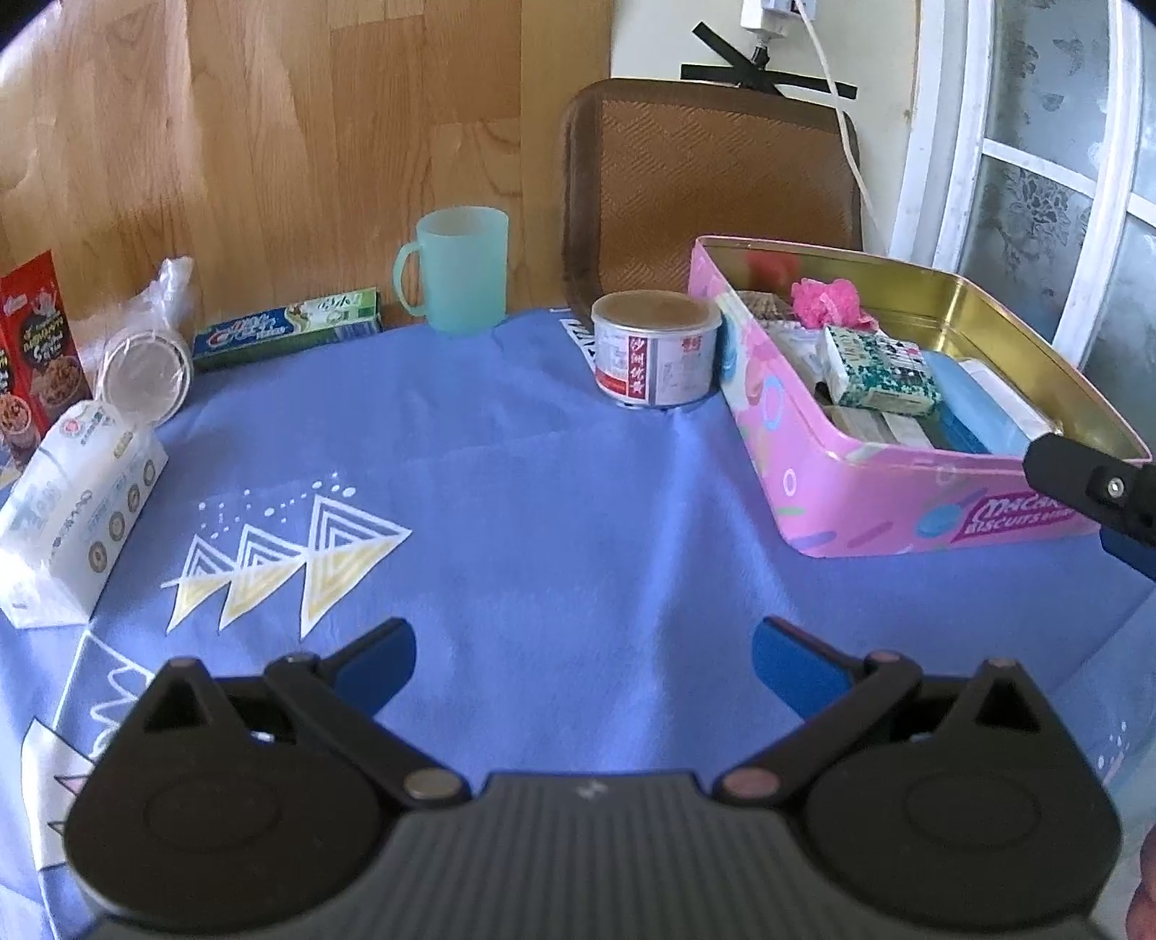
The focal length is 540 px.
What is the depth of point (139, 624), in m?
0.196
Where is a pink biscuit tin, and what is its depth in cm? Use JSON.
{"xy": [860, 500], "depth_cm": 21.9}
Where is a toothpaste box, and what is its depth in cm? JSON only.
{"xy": [290, 330], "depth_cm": 42.2}
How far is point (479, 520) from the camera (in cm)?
26.3
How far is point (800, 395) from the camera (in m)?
0.232
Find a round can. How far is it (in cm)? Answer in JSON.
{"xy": [656, 359], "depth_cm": 31.7}
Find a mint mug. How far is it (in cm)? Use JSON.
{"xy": [456, 268], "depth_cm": 40.7}
